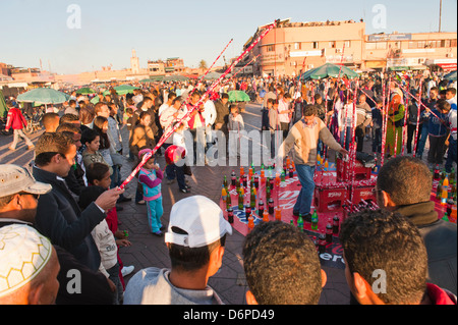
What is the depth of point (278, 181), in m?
7.432
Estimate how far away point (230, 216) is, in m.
5.844
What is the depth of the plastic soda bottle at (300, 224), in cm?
536.7
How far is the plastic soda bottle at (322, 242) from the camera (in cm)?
469.5
